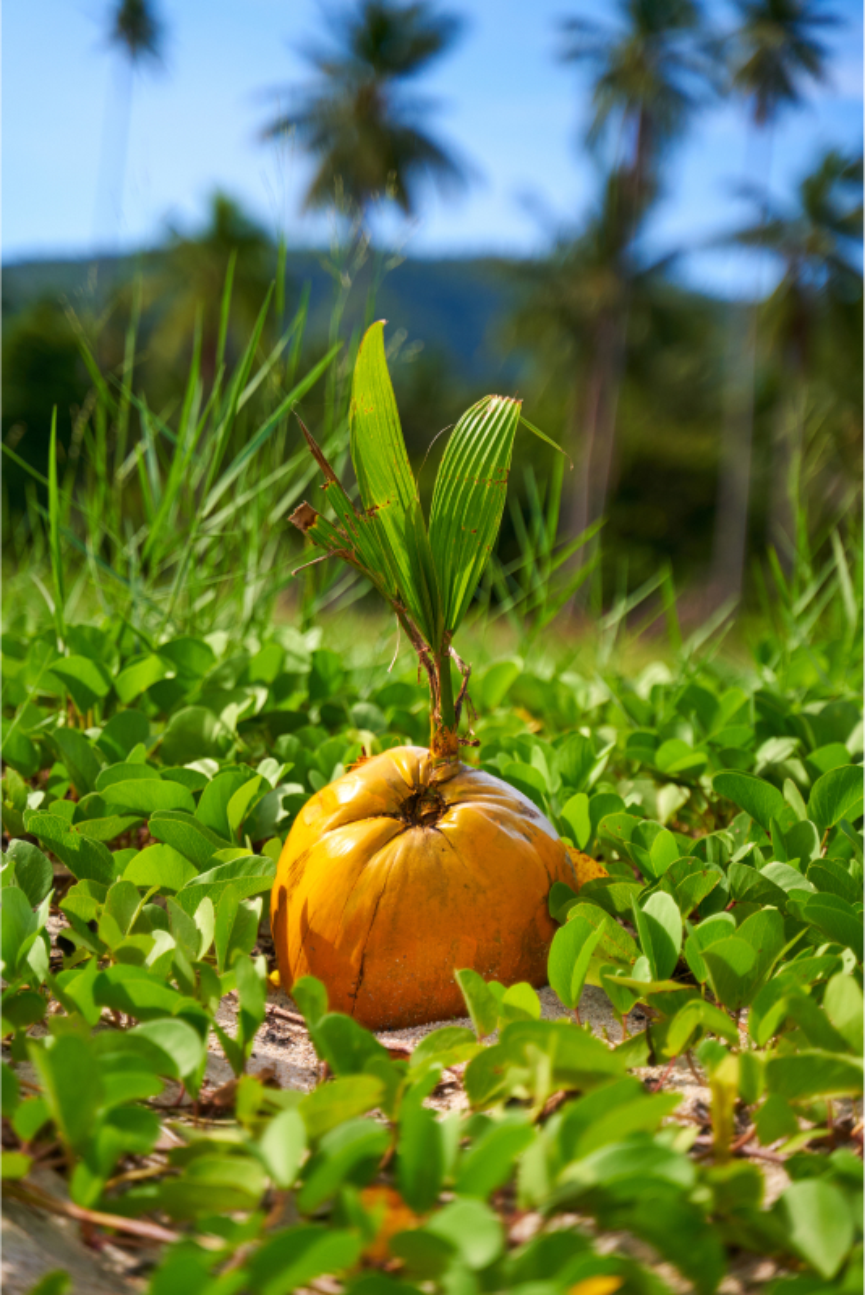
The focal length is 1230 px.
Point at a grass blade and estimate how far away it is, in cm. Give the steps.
Location: (55, 534)
Endpoints: (54, 407), (62, 641)
Apparent span = sqrt((62 - 54)^2 + (641 - 407)^2) = 234 px
Physical span: about 27.0 cm
Depth = focal length * physical span / apparent span = 1230 * 27.0 / 234 = 141.9 cm
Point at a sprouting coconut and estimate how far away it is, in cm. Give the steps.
Location: (417, 808)
Endpoints: (383, 327), (417, 1022)
Apparent span = sqrt((417 - 383)^2 + (1022 - 327)^2) = 696 px
Physical span: about 62.9 cm
Depth = focal length * physical span / apparent span = 1230 * 62.9 / 696 = 111.2 cm
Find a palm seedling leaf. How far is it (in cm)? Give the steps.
Location: (391, 486)
Endpoints: (368, 331), (430, 641)
Apparent span = sqrt((430 - 368)^2 + (641 - 331)^2) = 316 px
Physical span: about 28.6 cm
Depth = focal length * physical span / apparent span = 1230 * 28.6 / 316 = 111.3 cm
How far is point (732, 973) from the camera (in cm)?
97.4
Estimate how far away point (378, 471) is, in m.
1.113
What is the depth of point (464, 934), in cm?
109.1
